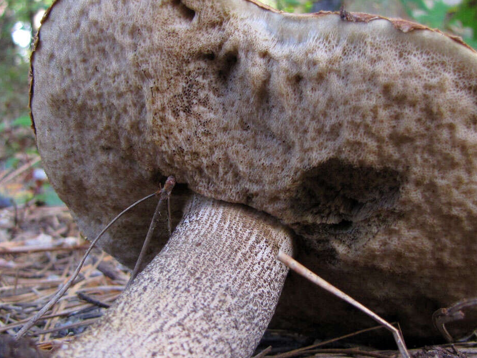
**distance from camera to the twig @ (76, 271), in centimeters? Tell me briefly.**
The range from the camera to the twig @ (76, 271) is 13.9 cm.

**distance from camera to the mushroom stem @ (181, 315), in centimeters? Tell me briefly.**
The range from the camera to the mushroom stem @ (181, 315) is 11.3 cm.

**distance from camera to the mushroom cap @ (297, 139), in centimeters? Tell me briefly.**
The range from the camera to the mushroom cap @ (297, 139) is 11.6 cm.

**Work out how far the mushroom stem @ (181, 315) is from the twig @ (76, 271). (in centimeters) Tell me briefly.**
Measured point to point, the mushroom stem @ (181, 315) and the twig @ (76, 271) are 3.9 cm apart.

